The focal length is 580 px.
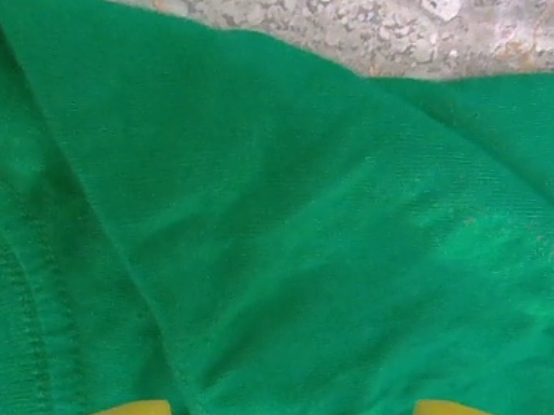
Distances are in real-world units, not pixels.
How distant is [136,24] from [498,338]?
95 millimetres

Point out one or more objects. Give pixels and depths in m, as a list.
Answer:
- bright green cloth t-shirt (319, 231): 0.103 m

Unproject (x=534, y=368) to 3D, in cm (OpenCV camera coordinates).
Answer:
(5.8, 3.7, 13.0)

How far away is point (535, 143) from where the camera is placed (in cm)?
13.6

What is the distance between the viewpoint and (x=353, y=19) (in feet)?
0.422

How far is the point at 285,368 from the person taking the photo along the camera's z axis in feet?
0.361

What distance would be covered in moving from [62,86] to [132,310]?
0.052 meters

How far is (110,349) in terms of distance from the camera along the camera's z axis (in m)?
0.122

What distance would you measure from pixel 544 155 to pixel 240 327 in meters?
0.084

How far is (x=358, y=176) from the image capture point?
0.099 meters

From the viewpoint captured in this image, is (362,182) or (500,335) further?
(500,335)

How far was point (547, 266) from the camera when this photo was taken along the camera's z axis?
0.376ft

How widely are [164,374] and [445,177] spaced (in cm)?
7.1

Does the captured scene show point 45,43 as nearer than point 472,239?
Yes

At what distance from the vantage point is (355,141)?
3.90 inches

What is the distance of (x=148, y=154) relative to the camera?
3.69 inches

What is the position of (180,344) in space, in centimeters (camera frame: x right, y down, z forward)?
(-1.7, 2.5, 10.6)
